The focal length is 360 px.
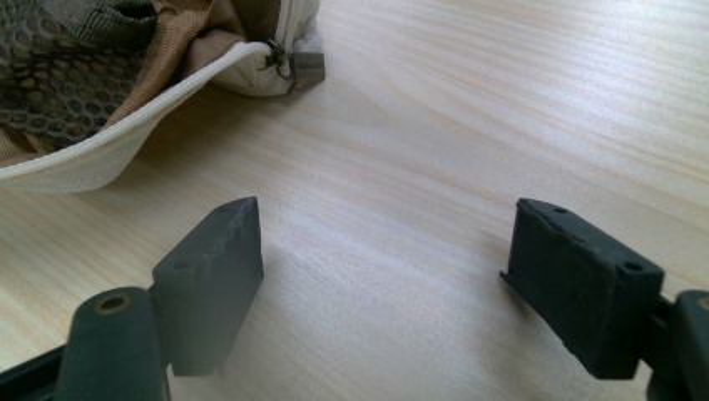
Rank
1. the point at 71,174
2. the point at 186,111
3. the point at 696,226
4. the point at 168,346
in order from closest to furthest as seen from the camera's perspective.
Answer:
the point at 168,346 → the point at 71,174 → the point at 696,226 → the point at 186,111

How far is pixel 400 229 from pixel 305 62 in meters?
0.080

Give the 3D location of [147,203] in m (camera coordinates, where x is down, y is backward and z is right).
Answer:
(0.001, -0.127, -0.072)

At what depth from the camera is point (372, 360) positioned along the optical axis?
0.330ft

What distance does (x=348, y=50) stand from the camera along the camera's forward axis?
164 mm

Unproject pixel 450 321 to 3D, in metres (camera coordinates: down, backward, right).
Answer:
(0.035, -0.106, 0.028)

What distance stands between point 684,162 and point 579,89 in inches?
1.83

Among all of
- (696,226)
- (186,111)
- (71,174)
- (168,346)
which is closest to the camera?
(168,346)

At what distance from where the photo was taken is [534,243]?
8.3 centimetres

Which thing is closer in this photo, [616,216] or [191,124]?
[616,216]

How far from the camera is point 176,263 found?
0.212 feet

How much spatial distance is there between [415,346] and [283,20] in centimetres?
11.3

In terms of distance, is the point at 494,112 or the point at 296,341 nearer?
the point at 296,341

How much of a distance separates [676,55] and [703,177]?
68 mm

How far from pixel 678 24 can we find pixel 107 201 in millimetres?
260

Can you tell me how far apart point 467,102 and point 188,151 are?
111mm

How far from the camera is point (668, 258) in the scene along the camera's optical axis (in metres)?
0.115

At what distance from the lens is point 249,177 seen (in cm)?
13.1

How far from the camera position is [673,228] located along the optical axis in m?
0.120

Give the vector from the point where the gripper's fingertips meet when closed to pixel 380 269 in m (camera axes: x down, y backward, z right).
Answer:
(0.015, -0.001, -0.001)

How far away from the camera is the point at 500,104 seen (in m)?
0.147

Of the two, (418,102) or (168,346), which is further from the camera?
(418,102)

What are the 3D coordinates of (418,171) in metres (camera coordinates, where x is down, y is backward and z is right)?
(-0.010, -0.131, 0.023)

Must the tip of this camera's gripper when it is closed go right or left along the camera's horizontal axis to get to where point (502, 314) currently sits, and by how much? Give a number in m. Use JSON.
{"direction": "right", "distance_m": 0.035}

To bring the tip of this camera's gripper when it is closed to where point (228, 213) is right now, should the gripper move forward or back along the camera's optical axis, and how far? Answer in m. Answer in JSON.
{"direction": "back", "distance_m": 0.029}

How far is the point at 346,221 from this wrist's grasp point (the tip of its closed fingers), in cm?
1.5

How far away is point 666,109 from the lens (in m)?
0.146
